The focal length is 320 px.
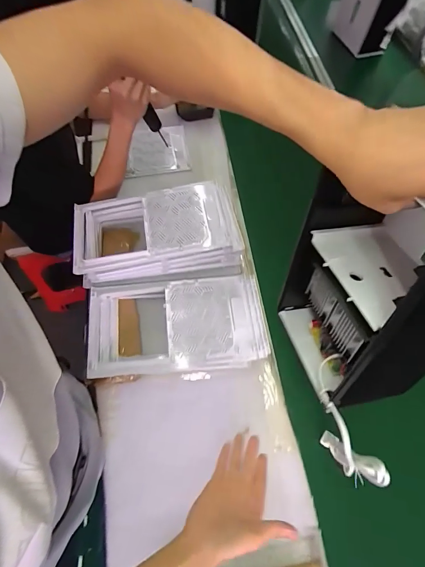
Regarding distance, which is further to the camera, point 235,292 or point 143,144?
point 143,144

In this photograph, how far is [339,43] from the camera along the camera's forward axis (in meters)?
1.51

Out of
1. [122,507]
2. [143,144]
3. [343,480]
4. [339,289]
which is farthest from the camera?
[143,144]

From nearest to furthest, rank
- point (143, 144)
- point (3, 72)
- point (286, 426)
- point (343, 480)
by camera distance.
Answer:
1. point (3, 72)
2. point (286, 426)
3. point (343, 480)
4. point (143, 144)

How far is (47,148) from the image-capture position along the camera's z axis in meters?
0.84

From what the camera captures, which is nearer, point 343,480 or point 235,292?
point 235,292

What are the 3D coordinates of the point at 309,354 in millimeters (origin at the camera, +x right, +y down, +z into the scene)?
(162, 119, 542)

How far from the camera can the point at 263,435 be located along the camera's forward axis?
667mm

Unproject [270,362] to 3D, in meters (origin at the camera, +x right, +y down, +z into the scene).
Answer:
(0.133, 0.181, 0.741)

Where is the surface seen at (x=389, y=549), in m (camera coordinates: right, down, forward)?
(0.401, 0.604, 0.734)

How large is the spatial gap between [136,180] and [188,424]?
718 mm

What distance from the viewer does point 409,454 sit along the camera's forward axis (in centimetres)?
82.9

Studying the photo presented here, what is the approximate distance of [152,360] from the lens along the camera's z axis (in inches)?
25.87

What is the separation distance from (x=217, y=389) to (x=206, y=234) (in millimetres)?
344

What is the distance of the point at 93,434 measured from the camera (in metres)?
0.51

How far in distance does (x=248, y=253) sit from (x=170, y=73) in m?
0.59

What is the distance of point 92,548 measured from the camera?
0.59 meters

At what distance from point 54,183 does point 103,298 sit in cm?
35.1

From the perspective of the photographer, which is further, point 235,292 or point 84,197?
point 84,197

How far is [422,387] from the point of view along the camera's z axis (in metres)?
0.88

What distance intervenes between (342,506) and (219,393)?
0.47m

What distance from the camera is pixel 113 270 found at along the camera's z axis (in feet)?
2.34

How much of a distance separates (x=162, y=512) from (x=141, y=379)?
0.25 metres
